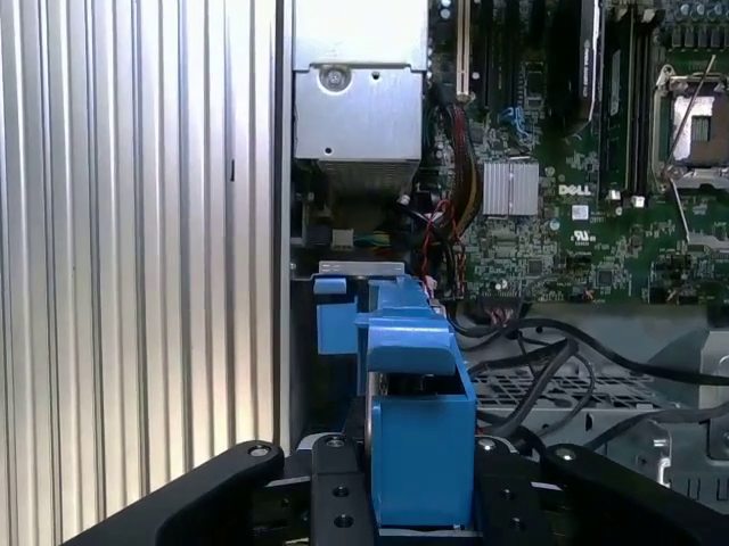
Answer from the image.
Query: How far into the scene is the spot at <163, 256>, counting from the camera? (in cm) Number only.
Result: 38.0
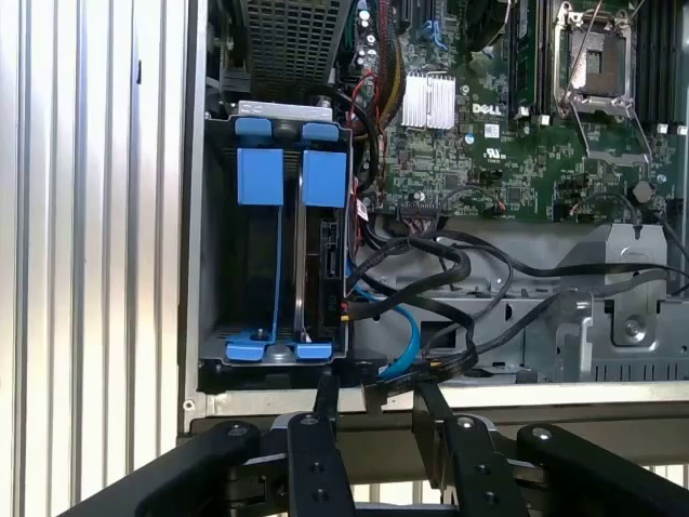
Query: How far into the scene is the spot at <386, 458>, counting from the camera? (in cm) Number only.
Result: 19.5
